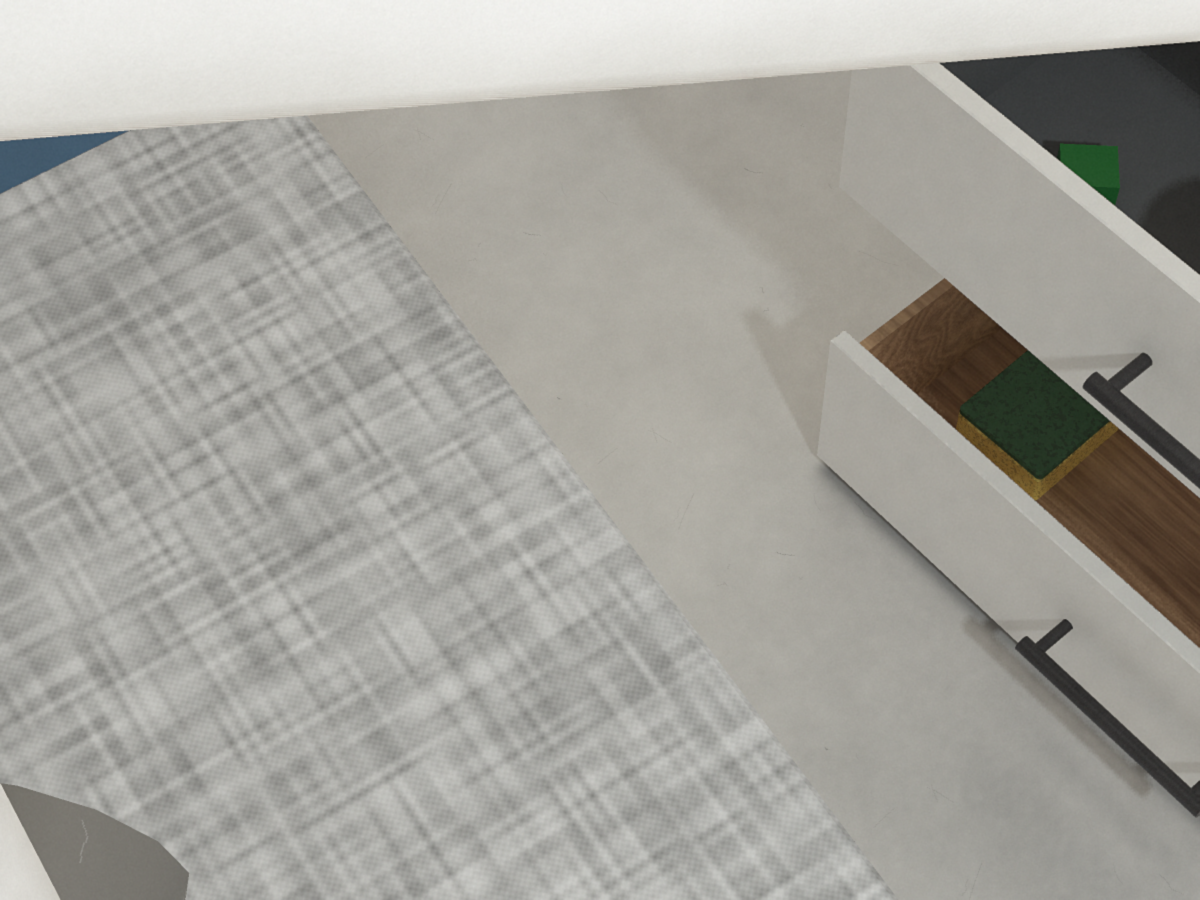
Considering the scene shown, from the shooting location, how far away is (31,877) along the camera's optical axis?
19.59 inches

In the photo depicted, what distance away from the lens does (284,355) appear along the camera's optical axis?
0.872 metres

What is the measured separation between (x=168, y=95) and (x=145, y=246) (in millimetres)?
612

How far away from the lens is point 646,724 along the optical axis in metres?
0.793

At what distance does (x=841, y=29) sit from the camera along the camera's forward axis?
1.176 ft

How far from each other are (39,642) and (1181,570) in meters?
0.922

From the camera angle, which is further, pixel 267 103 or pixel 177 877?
pixel 177 877

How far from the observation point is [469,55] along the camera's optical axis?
0.320 metres

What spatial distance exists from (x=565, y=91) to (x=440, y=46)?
0.040m

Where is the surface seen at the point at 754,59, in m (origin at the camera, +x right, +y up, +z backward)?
(0.023, 0.058, -0.355)

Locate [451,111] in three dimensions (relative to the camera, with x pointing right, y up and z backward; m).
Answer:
(-0.109, 0.248, -1.763)

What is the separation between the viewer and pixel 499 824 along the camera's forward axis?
776 mm

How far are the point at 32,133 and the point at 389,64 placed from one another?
0.046 m

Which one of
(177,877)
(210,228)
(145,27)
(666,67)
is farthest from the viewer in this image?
(210,228)

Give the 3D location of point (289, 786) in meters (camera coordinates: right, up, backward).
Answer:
(-0.101, -0.110, -0.784)

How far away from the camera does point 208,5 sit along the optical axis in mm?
288

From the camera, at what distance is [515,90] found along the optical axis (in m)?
0.340

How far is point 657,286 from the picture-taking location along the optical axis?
1.678 meters

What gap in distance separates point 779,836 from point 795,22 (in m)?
0.462

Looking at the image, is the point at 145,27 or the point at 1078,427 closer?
the point at 145,27

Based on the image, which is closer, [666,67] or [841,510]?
[666,67]

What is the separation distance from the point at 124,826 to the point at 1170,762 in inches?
39.32

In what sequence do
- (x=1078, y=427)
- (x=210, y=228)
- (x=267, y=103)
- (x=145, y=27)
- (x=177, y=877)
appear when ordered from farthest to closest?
(x=1078, y=427) > (x=210, y=228) > (x=177, y=877) > (x=267, y=103) > (x=145, y=27)
